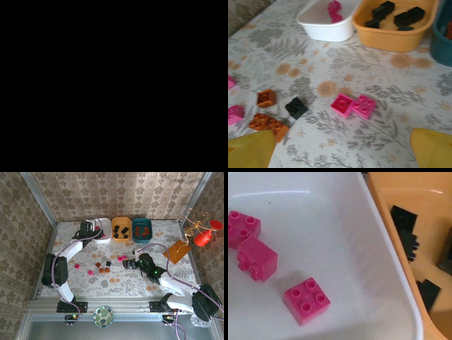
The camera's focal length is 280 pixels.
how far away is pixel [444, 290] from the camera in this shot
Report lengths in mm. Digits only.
318
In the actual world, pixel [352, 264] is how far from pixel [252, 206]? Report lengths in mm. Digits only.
127
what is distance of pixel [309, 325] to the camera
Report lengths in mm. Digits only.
261
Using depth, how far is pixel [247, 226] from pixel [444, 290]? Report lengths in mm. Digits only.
224
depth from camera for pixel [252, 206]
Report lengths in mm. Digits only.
313
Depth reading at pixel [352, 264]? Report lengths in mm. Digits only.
302
